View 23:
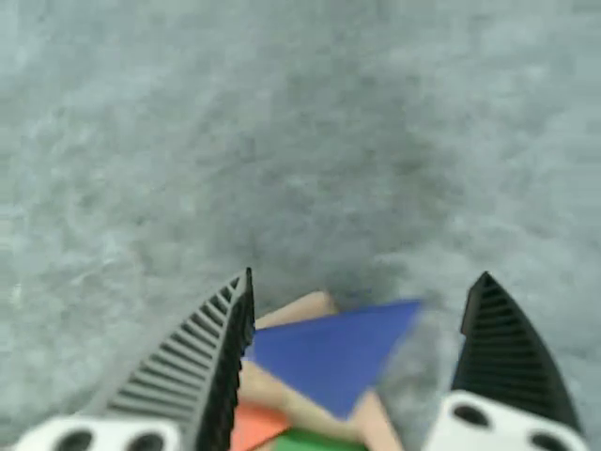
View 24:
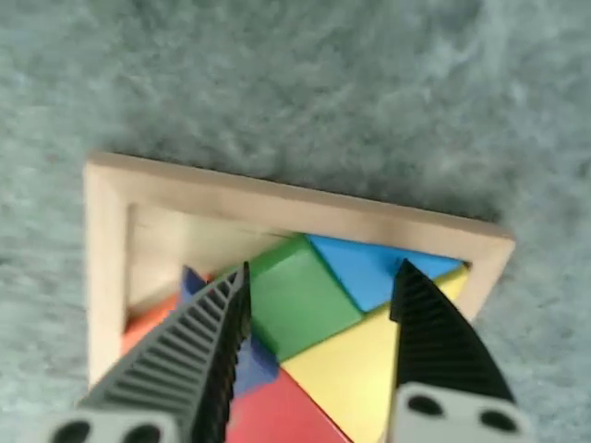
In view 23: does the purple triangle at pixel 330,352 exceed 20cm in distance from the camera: no
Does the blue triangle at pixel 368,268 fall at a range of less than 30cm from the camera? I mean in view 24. yes
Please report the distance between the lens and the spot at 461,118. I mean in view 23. The spot at 461,118 sits 14.0cm from the camera.
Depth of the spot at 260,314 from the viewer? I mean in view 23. The camera's distance to the spot at 260,314 comes out to 13.9cm.
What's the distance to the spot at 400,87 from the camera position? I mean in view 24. From the lens, the spot at 400,87 is about 10.0cm away.
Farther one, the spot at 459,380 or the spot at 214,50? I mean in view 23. When the spot at 459,380 and the spot at 214,50 are compared by camera distance, the farther is the spot at 214,50.
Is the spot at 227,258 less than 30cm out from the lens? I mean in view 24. yes
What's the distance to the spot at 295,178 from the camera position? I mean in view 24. In camera coordinates, the spot at 295,178 has a depth of 11.4cm.
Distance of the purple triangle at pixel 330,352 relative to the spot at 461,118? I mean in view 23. Taking depth into account, the spot at 461,118 and the purple triangle at pixel 330,352 are 8.8cm apart.
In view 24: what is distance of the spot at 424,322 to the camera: The depth of the spot at 424,322 is 9.9cm.
